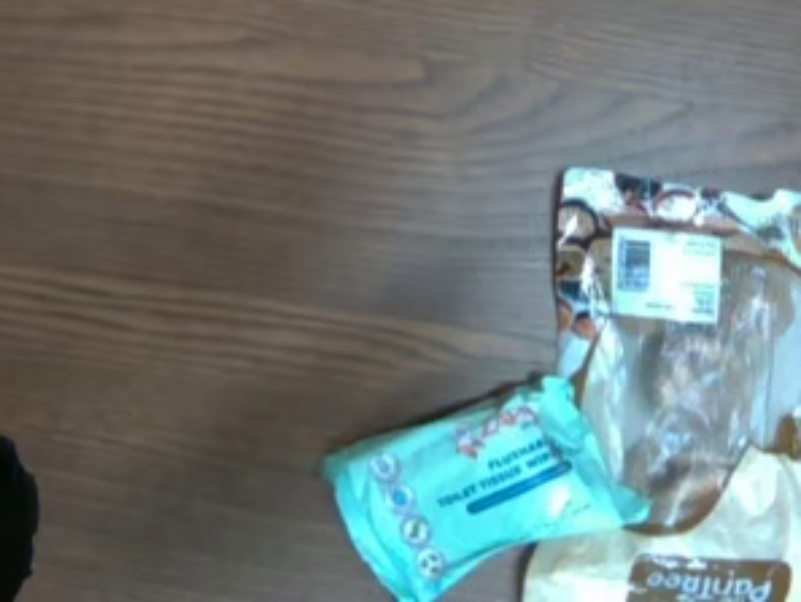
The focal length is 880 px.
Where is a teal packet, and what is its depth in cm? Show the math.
Pixel: (481, 481)
Edge pixels: (354, 541), (594, 442)
Span in pixels = √((594 − 354)² + (541 − 442)²) = 260 px
Real span ≈ 11.4 cm
Distance from the camera = focal length × real span / span in pixels = 880 × 11.4 / 260 = 38.6 cm
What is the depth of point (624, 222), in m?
0.41
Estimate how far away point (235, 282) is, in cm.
40.7
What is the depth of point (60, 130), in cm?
40.9
